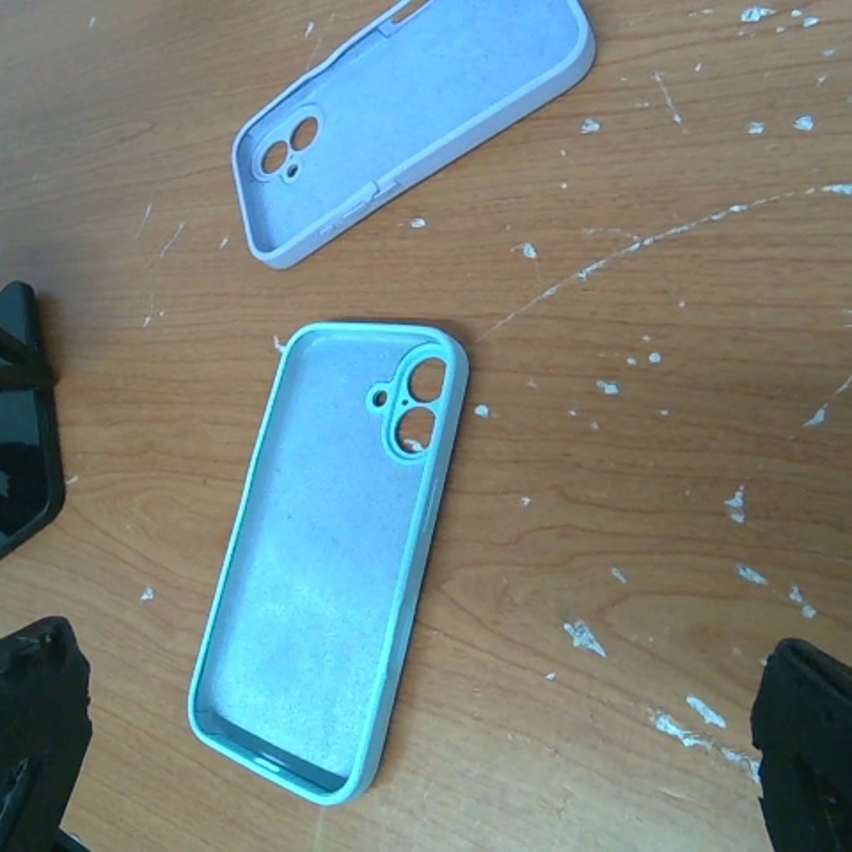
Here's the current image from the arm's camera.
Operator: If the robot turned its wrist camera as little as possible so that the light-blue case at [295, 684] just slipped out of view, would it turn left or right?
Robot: right
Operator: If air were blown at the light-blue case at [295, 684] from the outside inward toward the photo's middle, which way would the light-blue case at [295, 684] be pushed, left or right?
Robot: right
